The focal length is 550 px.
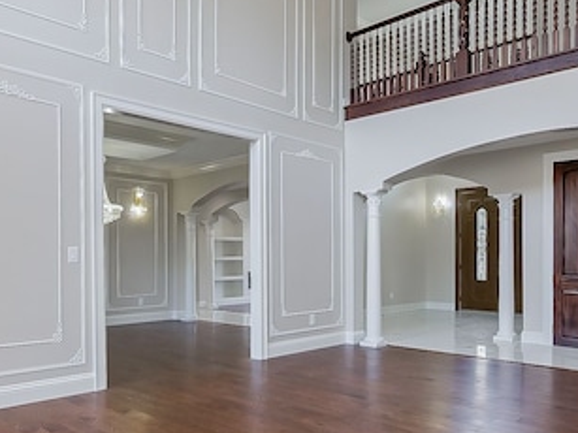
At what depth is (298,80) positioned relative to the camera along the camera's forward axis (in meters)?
6.77

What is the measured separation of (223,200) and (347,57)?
13.1 feet

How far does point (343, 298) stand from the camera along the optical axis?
707cm

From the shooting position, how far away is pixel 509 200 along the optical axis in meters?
7.44

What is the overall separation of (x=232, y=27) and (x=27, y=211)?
9.74ft

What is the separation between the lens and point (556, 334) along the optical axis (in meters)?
6.74

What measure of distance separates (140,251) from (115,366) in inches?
186

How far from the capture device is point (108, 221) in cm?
940

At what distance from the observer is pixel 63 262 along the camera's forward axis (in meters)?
4.46

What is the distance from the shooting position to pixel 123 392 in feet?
14.9

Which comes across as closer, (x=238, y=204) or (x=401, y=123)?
(x=401, y=123)

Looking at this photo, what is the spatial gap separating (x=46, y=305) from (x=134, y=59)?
90.6 inches

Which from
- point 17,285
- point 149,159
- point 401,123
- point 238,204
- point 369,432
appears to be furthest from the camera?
point 238,204

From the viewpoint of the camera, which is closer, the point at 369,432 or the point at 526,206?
the point at 369,432

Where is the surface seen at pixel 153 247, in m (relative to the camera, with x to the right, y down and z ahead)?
(-2.55, 0.64, 10.46)

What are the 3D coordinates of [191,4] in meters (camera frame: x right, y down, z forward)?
(-0.93, -2.00, 5.64)

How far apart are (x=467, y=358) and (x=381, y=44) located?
4.05m

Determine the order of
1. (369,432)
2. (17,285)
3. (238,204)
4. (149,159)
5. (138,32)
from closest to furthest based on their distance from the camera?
(369,432)
(17,285)
(138,32)
(149,159)
(238,204)

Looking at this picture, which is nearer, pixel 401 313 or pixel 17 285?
pixel 17 285

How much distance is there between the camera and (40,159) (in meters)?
4.43

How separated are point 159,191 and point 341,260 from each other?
4926mm

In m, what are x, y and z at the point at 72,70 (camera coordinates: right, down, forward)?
(-1.75, -1.15, 4.70)

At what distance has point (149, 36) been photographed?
5273 mm
